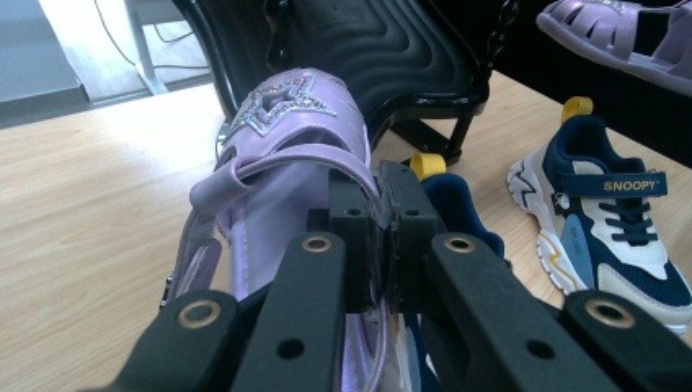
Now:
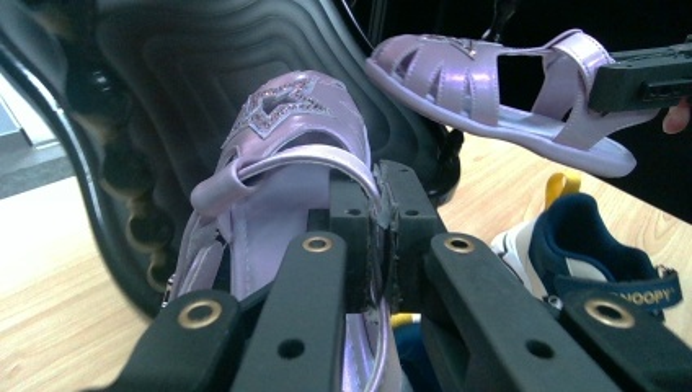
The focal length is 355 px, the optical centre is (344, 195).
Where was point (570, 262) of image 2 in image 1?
[576, 163]
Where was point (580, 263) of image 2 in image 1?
[583, 163]
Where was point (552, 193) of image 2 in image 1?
[567, 114]
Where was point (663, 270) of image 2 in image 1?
[654, 172]
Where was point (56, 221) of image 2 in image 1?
[153, 125]
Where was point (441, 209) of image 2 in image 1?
[469, 143]
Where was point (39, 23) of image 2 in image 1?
out of view
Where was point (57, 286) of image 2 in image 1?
[161, 167]
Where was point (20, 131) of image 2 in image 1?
[80, 89]
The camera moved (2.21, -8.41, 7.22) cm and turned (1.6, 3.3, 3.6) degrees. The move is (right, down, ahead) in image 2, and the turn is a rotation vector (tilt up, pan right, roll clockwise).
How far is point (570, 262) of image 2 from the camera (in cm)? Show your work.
Match in image 1: (576, 163)
Lens distortion: small
Without the rotation = (576, 163) rotated by (-1.6, -3.3, -3.6) degrees = (545, 161)
Shift in y = 161 - 262 = -101 px
Pixels from centre = 161 - 195 = -34 px
Depth = (focal length * move down - pixels from centre * move ahead) / shift = (355 * (-8.41) - (-34) * 7.22) / (-101) = (-2985.55 - (-245.48)) / (-101) = -2740.07 / (-101) = 27.1 cm
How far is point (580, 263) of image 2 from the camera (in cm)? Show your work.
Match in image 1: (583, 163)
Lens distortion: small
Without the rotation = (583, 163) rotated by (-1.6, -3.3, -3.6) degrees = (552, 160)
Shift in y = 160 - 263 = -103 px
Pixels from centre = 160 - 195 = -35 px
Depth = (focal length * move down - pixels from centre * move ahead) / shift = (355 * (-8.41) - (-35) * 7.22) / (-103) = (-2985.55 - (-252.7)) / (-103) = -2732.85 / (-103) = 26.5 cm
